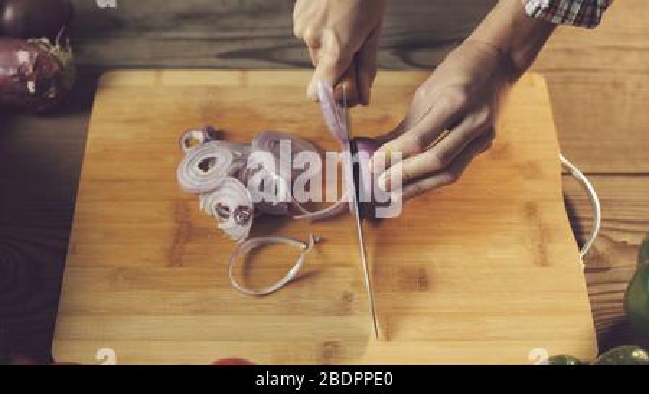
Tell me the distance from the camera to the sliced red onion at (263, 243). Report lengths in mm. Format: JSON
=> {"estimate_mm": 1020}
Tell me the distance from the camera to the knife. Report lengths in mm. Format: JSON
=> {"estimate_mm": 990}
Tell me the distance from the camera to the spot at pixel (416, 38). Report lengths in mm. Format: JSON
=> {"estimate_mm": 1165}
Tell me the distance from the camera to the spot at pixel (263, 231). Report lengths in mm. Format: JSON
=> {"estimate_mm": 1024}
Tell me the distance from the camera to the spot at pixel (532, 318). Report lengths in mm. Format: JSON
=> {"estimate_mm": 998}
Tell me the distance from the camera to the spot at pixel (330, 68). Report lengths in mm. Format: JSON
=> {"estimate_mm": 994}
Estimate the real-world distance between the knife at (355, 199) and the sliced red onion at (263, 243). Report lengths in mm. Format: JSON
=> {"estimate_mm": 82}
